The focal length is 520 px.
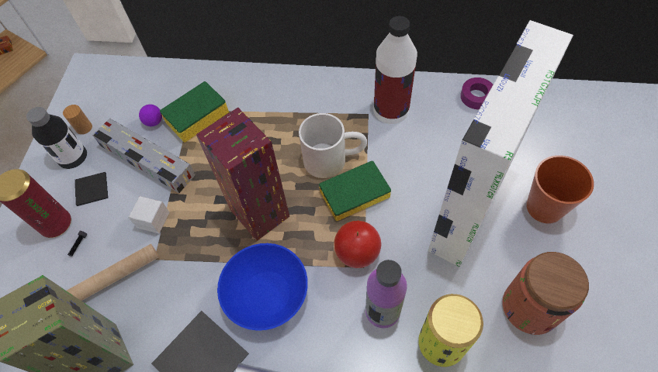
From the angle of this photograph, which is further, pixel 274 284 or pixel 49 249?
pixel 49 249

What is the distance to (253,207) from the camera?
74.1cm

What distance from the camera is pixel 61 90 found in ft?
3.29

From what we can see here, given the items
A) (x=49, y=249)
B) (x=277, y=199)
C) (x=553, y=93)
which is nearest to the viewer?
(x=277, y=199)

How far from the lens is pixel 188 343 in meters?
0.74

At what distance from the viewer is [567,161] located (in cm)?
77.7

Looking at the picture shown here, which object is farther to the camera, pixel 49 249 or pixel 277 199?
pixel 49 249

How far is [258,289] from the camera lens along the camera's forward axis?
77.8 cm

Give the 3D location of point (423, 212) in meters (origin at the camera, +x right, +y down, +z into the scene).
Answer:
(0.152, 0.043, 0.837)

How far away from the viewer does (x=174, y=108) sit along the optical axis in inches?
36.25

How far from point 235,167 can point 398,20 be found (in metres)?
0.34

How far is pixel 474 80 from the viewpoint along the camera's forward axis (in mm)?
944

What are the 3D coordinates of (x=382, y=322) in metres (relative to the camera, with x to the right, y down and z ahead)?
(0.074, 0.189, 0.720)

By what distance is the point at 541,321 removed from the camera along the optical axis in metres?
0.67

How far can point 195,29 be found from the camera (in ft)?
4.23

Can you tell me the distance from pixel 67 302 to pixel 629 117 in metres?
0.93

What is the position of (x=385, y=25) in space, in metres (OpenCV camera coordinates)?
(0.131, -0.374, 1.213)

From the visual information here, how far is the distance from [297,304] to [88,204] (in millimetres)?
406

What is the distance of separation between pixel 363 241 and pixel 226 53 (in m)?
0.81

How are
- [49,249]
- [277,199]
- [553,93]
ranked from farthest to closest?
[553,93] → [49,249] → [277,199]

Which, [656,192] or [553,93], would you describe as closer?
[656,192]

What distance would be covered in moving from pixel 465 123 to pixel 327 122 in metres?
0.25

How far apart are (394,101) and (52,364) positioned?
0.62m
